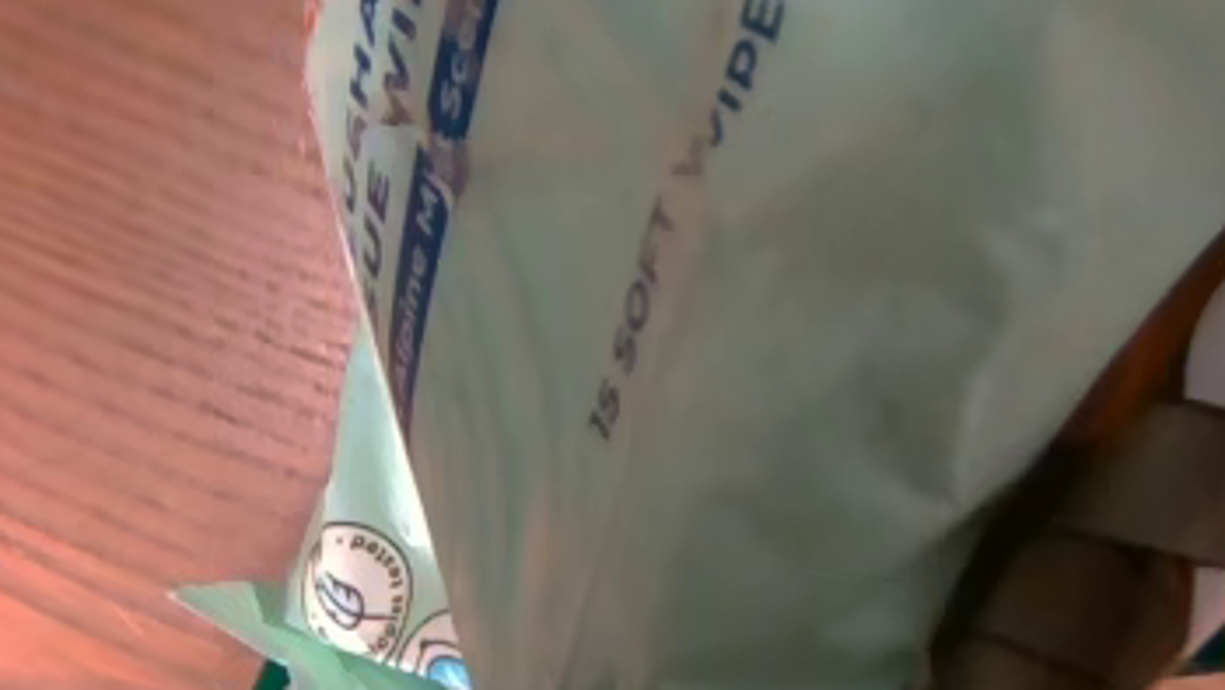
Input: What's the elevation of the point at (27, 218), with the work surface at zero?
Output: approximately 0.0 cm
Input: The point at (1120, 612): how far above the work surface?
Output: approximately 7.8 cm
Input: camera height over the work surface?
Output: approximately 12.8 cm
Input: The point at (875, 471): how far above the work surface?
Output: approximately 7.3 cm
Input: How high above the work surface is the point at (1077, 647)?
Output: approximately 7.9 cm
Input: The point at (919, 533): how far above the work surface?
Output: approximately 7.4 cm
